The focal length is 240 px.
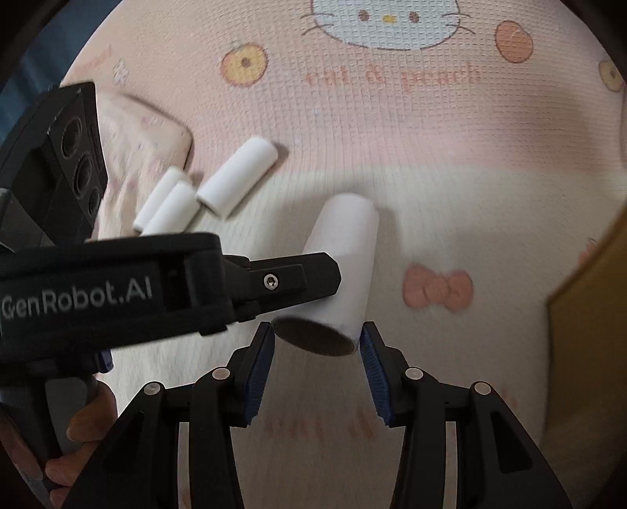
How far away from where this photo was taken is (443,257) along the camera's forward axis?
170 mm

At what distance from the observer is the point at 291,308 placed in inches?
4.07

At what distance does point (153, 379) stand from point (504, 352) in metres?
0.277

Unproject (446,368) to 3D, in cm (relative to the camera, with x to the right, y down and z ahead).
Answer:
(8.7, 6.7, 12.8)

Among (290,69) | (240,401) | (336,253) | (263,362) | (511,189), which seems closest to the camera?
(240,401)

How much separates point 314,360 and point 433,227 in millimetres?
143

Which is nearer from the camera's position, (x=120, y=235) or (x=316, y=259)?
(x=316, y=259)

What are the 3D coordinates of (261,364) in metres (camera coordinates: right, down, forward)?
(-0.019, 0.039, 0.087)

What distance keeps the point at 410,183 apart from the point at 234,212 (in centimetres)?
18.0

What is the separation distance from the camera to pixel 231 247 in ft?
0.695

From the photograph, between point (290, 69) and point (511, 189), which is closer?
point (511, 189)

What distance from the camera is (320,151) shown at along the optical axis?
258 millimetres

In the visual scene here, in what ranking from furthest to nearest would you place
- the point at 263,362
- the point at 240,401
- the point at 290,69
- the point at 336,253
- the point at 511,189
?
the point at 290,69 → the point at 511,189 → the point at 336,253 → the point at 263,362 → the point at 240,401

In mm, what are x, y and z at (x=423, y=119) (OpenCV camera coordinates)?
(135, -174, 230)

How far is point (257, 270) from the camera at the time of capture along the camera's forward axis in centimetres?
7.9

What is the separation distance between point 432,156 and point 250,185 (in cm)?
20.5

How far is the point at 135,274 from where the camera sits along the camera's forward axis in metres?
0.043

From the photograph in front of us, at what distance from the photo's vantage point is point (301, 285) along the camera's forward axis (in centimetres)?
9.1

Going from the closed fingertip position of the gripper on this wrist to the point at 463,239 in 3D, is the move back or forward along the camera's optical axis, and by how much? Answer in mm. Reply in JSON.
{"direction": "forward", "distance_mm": 41}

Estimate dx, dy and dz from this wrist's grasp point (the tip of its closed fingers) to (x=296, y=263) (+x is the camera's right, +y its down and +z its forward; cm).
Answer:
(-0.7, -3.7, -3.6)

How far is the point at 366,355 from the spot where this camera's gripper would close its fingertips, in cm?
3.8

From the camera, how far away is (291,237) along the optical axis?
19.6cm

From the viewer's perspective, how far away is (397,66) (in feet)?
0.646

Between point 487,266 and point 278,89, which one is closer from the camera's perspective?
point 487,266

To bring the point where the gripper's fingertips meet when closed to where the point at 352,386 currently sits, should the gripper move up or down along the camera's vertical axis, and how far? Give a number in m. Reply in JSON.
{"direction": "down", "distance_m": 0.035}

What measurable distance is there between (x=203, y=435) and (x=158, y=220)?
0.722 feet

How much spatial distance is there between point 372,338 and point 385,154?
220 millimetres
